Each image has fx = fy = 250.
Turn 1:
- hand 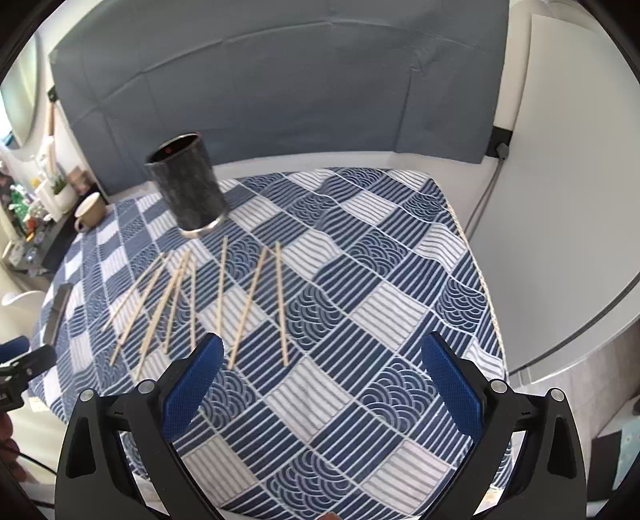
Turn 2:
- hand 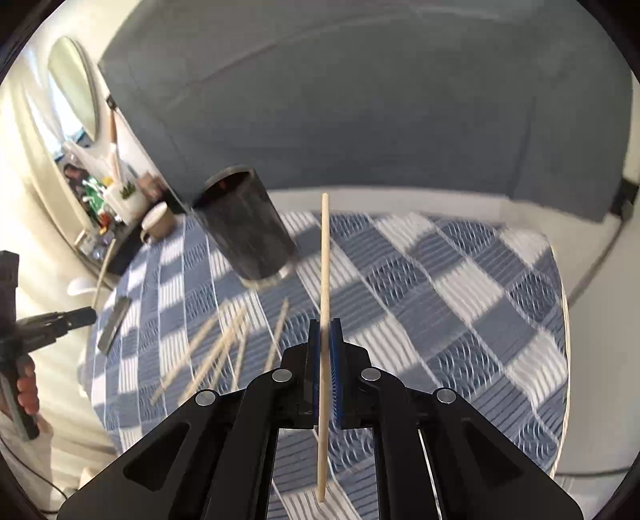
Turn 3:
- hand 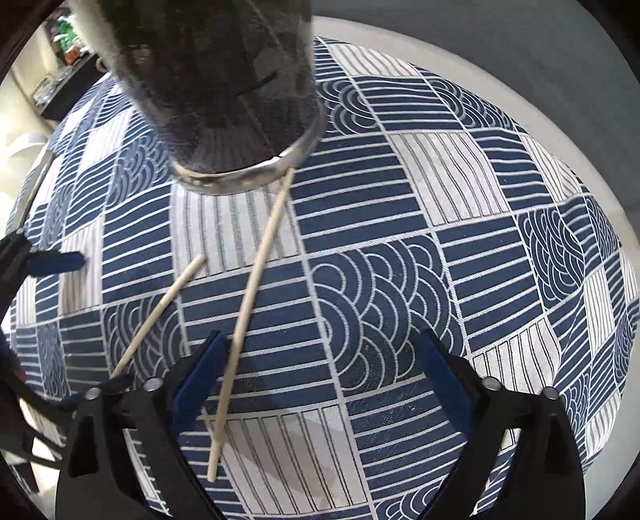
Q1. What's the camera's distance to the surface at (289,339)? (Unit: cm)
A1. 11.6 centimeters.

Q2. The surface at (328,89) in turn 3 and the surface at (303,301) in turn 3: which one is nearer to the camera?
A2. The surface at (303,301) in turn 3.

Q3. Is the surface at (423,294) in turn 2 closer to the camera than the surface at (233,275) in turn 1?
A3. Yes.

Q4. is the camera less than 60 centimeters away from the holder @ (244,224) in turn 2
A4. Yes.

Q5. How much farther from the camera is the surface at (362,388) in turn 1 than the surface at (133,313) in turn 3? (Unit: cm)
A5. 12.7 centimeters.

